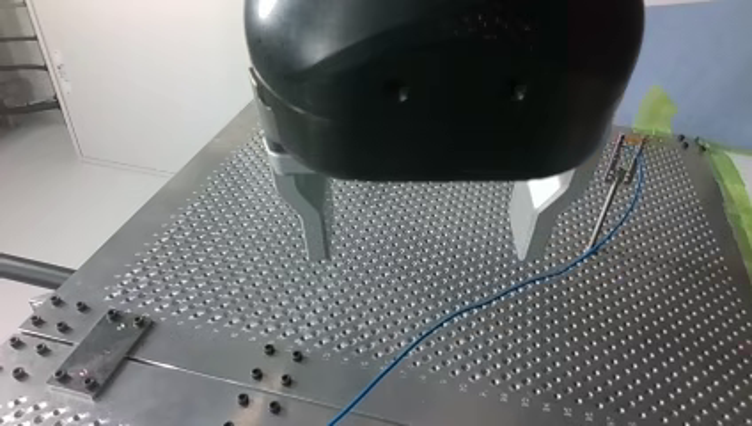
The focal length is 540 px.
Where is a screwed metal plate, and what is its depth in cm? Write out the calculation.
Pixel: (94, 355)
Endpoints: (71, 390), (134, 315)
Size in pixels = sqrt((134 - 71)**2 + (390 - 315)**2) = 98 px
Real size ~ 9.2 cm
Depth = focal length * real size / size in pixels = 540 * 9.2 / 98 = 50.7 cm
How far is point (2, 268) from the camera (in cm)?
65.8
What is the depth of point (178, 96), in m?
1.775
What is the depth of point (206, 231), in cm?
69.2
